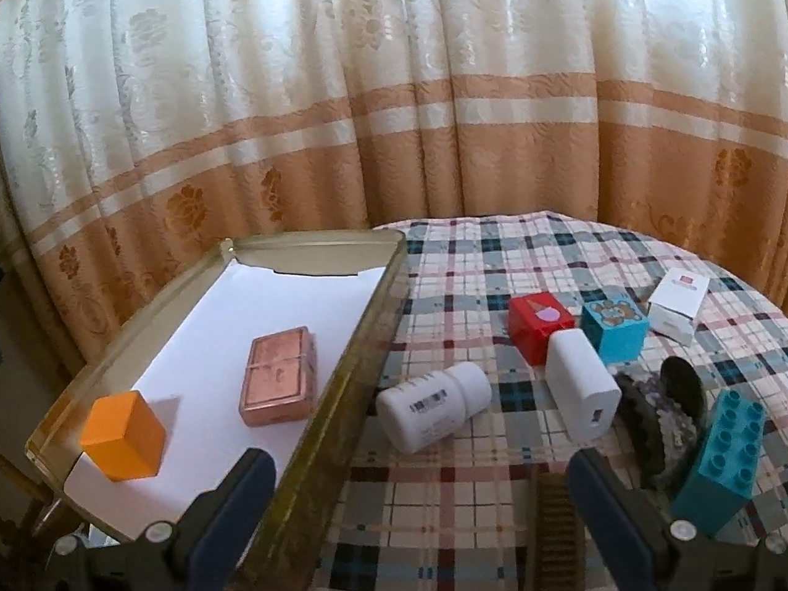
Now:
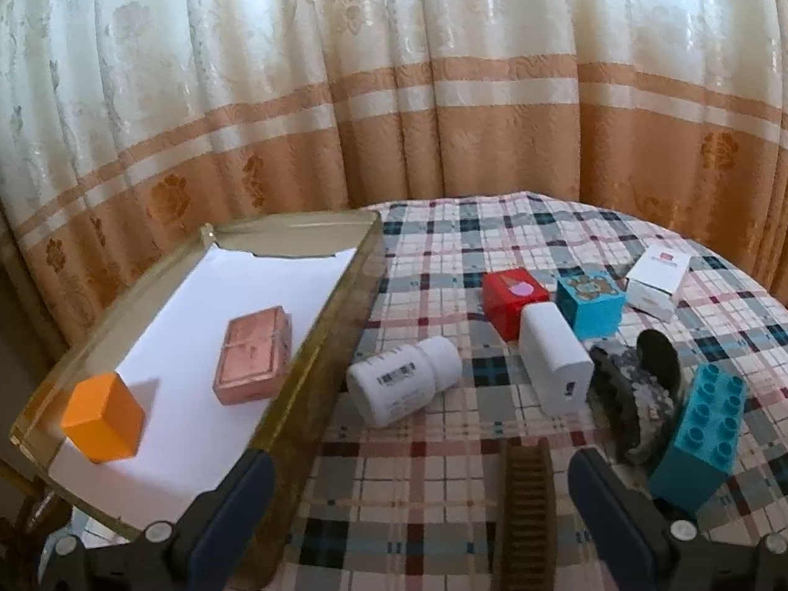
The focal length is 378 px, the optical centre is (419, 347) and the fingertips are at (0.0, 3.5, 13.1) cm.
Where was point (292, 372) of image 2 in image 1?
[326, 398]
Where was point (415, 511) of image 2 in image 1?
[445, 536]
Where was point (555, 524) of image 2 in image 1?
[584, 550]
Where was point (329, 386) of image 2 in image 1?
[357, 410]
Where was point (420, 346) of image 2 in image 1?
[450, 372]
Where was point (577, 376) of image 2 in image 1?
[604, 403]
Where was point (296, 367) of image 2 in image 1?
[329, 392]
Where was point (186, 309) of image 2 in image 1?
[207, 325]
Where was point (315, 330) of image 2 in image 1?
[347, 355]
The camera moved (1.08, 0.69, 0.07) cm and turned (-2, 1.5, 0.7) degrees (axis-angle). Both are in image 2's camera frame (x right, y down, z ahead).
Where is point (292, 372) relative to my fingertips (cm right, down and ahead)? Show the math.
Same point in image 1: (326, 398)
Lens distortion: too large to triangulate
Depth ~ 16.1 cm
Right of the camera ~ -5.6 cm
Down from the camera ~ 1.1 cm
From the fingertips = (right, down, depth) - fingertips = (-5.6, 1.1, 16.1) - (0.0, 3.5, 13.1) = (-5.6, -2.4, 3.0) cm
Between the fingers? no
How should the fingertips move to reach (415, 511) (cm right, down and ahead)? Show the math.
Same point in image 1: (445, 536)
Lens distortion: too large to triangulate
Depth ~ 16.1 cm
Right of the camera ~ -0.2 cm
Down from the camera ~ 7.5 cm
From the fingertips = (right, down, depth) - fingertips = (-0.2, 7.5, 16.1) - (0.0, 3.5, 13.1) = (-0.2, 4.0, 3.0) cm
Between the fingers? no
